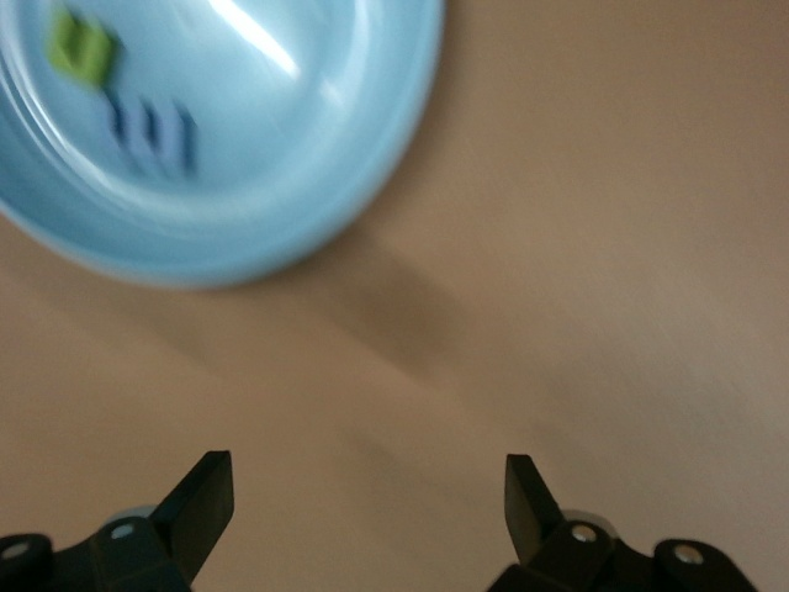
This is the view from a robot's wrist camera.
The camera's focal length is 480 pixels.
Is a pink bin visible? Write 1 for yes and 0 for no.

0

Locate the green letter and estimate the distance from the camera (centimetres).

(80, 43), 18.4 centimeters

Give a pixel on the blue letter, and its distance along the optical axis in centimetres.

(154, 133), 19.2 centimeters

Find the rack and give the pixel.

not visible

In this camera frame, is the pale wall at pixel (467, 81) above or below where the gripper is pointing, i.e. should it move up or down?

not in view

